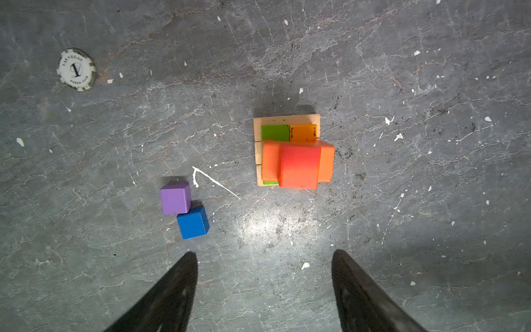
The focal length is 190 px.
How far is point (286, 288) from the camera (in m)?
0.263
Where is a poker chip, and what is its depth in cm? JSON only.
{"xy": [76, 69], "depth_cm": 20.3}
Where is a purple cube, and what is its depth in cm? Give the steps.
Location: (174, 198)
Opposite edges: (174, 184), (177, 214)
Apparent span = sqrt((177 - 174)**2 + (214 - 184)**2) = 30 px
True span ~ 3.4 cm
Depth = focal length * true span / apparent span = 190 * 3.4 / 30 = 21.5 cm
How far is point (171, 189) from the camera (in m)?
0.217
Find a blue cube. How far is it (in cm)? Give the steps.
Location: (192, 223)
Opposite edges: (179, 227), (206, 219)
Apparent span = sqrt((206 - 179)**2 + (227 - 219)**2) = 28 px
True span ~ 3.3 cm
Depth = focal length * true span / apparent span = 190 * 3.3 / 28 = 22.4 cm
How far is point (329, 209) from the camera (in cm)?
24.4
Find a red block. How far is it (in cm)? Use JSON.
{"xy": [299, 165], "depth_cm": 13.9}
